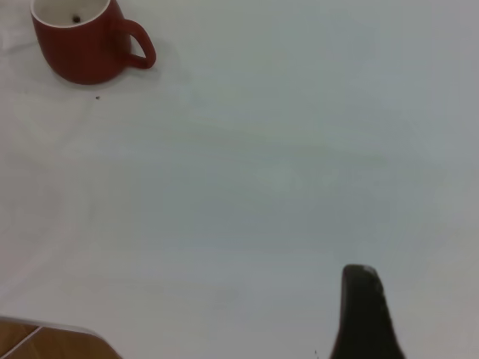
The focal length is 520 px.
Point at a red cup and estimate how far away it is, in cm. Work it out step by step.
Position in the image: (81, 41)
Endpoints: (39, 43), (123, 17)
Span in the image = √((123 - 39)² + (43 - 17)²) = 88 px
Actual span ≈ 8.8 cm
Depth = focal length × actual span / span in the image = 520 × 8.8 / 88 = 52.0 cm
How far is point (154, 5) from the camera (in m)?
0.654
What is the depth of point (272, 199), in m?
0.517
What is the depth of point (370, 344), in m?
0.092
